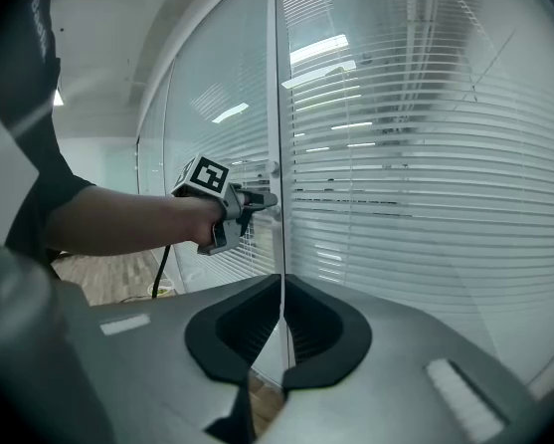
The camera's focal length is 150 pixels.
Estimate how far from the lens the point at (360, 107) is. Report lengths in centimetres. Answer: About 17.8 cm.
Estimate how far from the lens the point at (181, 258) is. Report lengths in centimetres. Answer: About 75.3 cm.
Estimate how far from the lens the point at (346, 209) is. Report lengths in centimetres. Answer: About 23.5 cm.
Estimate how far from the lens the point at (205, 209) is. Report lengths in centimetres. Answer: About 21.8 cm.
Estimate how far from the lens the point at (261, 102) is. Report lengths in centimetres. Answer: About 28.0 cm.
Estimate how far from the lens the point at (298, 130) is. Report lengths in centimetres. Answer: About 24.8 cm.
